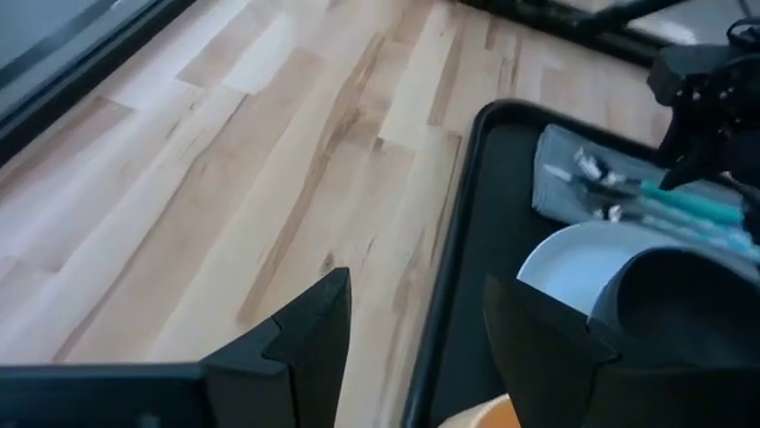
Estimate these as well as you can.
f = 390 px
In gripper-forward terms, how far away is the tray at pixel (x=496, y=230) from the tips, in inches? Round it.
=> 10 in
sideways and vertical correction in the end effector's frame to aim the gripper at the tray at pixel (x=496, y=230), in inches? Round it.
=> 4 in to the right / 3 in down
